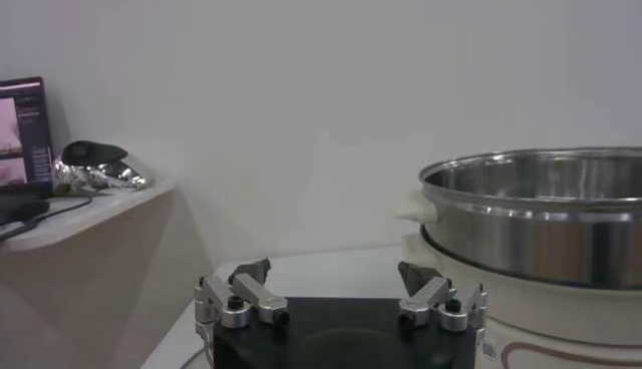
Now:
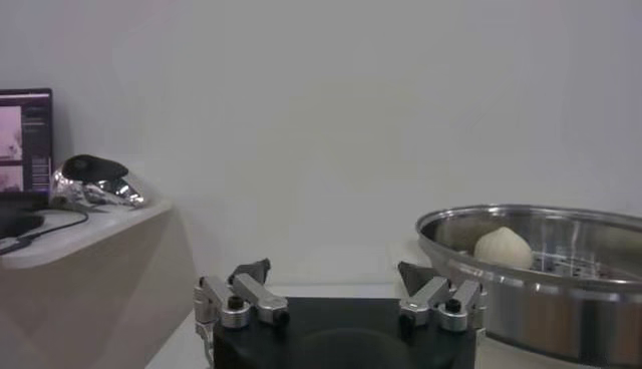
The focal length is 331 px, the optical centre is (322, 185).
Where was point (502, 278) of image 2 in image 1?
[510, 212]
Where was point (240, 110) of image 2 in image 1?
[233, 82]
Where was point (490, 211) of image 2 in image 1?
[494, 159]
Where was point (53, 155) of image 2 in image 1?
[52, 144]
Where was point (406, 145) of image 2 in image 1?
[406, 104]
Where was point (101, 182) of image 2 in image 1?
[102, 166]
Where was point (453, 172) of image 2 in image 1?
[456, 128]
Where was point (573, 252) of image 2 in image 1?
[581, 193]
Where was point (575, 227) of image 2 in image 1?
[583, 166]
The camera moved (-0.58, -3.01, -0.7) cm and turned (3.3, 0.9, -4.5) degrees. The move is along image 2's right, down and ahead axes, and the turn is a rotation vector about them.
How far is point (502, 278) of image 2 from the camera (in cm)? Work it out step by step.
In image 1: (510, 212)
Lens distortion: small
Without the rotation = (510, 212) rotated by (-3.3, -0.9, 4.5) degrees = (501, 245)
Shift in y = 245 - 278 = -33 px
Pixels from centre = 245 - 185 = 60 px
Depth = (focal length * move down - pixels from centre * move ahead) / shift = (331 * (-3.01) - 60 * (-0.7)) / (-33) = (-996.31 - (-42)) / (-33) = -954.31 / (-33) = 28.9 cm
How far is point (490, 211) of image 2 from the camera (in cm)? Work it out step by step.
In image 1: (494, 159)
Lens distortion: small
Without the rotation = (494, 159) rotated by (-3.3, -0.9, 4.5) degrees = (488, 191)
Shift in y = 191 - 211 = -20 px
Pixels from centre = 191 - 185 = 6 px
Depth = (focal length * move down - pixels from centre * move ahead) / shift = (331 * (-3.01) - 6 * (-0.7)) / (-20) = (-996.31 - (-4.2)) / (-20) = -992.11 / (-20) = 49.6 cm
